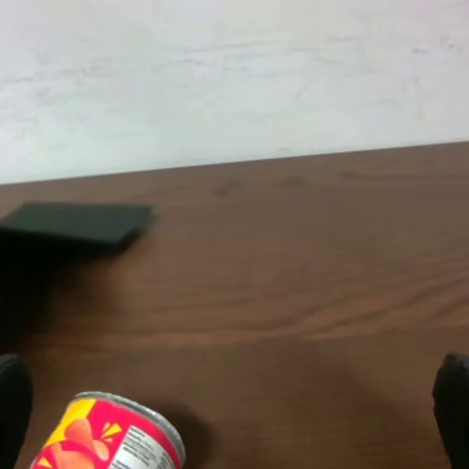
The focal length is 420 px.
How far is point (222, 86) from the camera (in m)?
0.566
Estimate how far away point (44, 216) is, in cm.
51.6
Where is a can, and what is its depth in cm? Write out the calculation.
Pixel: (113, 434)
Edge pixels: (54, 430), (176, 430)
Size in pixels = 176 - 54 = 122 px
Physical size: about 5.8 cm
Distance from the camera = focal length * physical size / size in pixels = 420 * 5.8 / 122 = 20.0 cm
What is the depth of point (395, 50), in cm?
55.2
